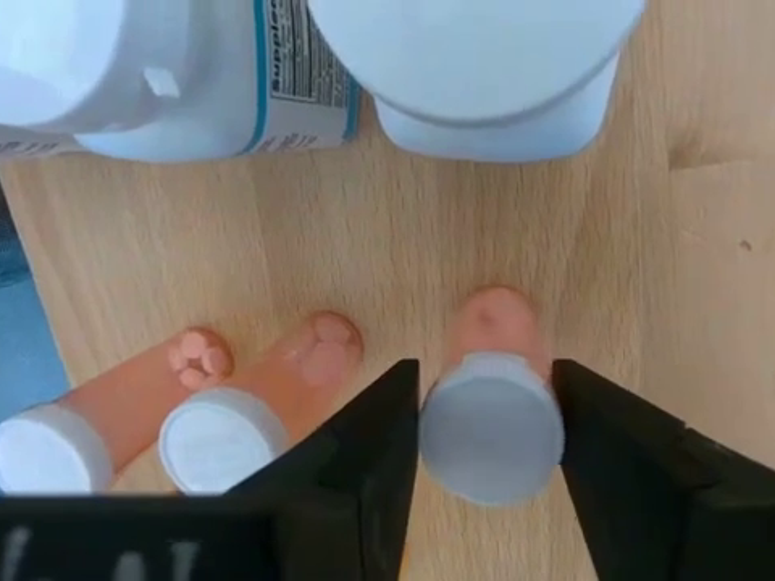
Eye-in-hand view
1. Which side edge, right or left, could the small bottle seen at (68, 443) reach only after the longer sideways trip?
right
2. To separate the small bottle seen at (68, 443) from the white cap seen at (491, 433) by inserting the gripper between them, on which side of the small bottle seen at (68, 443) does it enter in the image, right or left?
right
